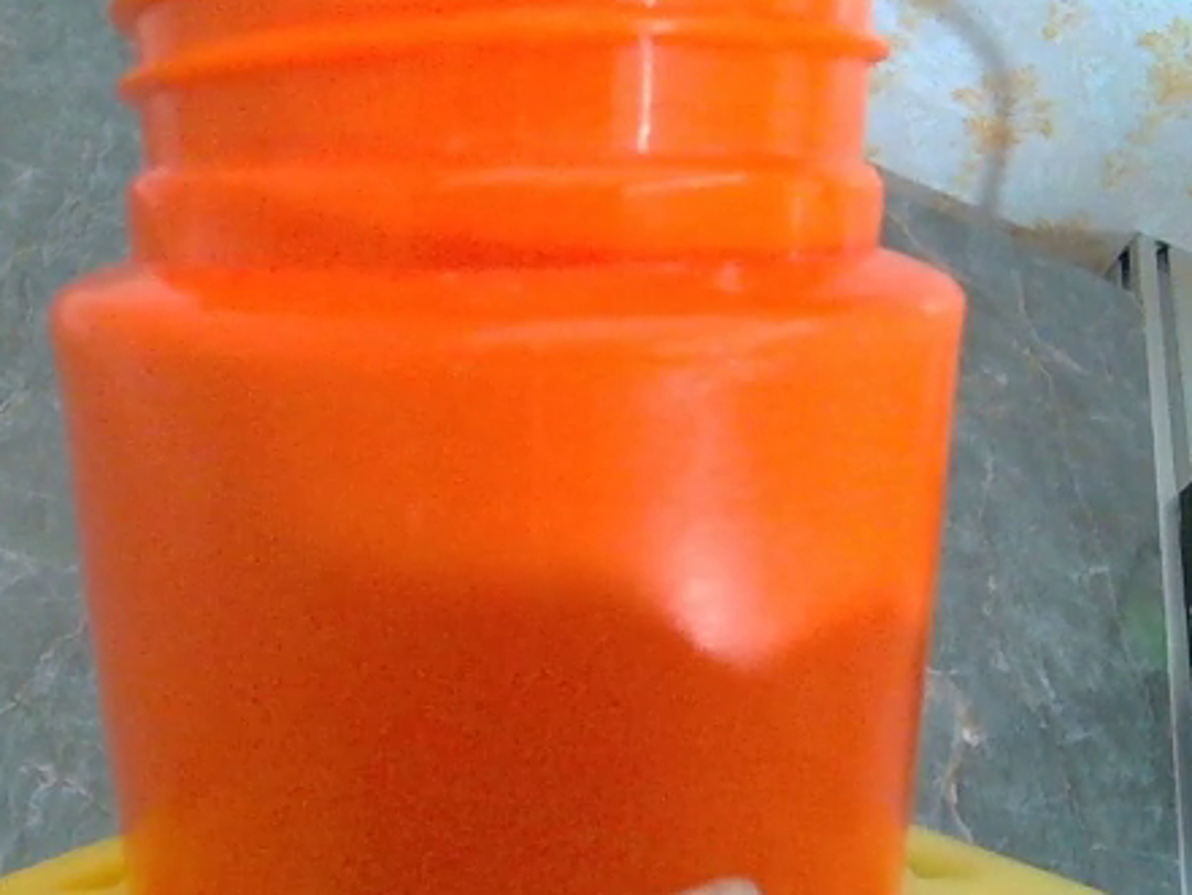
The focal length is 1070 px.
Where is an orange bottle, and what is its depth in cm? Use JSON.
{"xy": [509, 382], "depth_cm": 4.4}
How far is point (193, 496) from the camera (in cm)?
4.9
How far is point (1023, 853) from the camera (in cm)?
33.2
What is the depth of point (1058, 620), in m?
0.402
